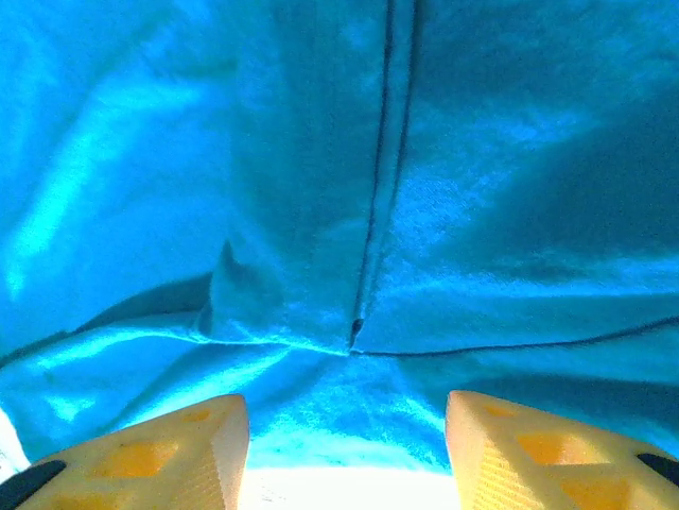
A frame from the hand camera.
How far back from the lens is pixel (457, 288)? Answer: Approximately 12.0cm.
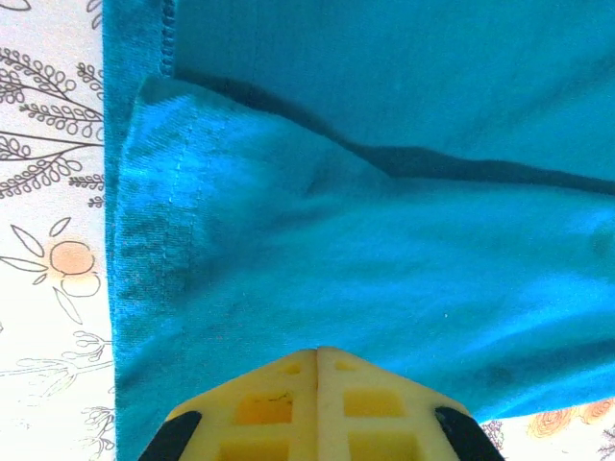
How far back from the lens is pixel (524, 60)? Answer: Approximately 12.4cm.
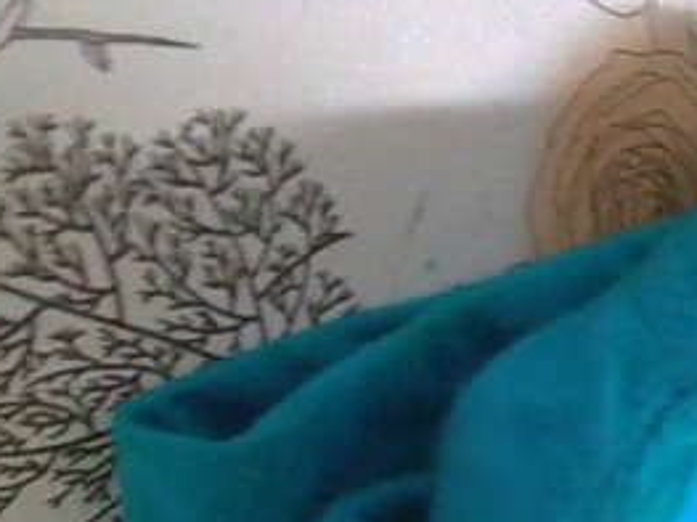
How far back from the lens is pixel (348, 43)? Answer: Approximately 10.3cm.
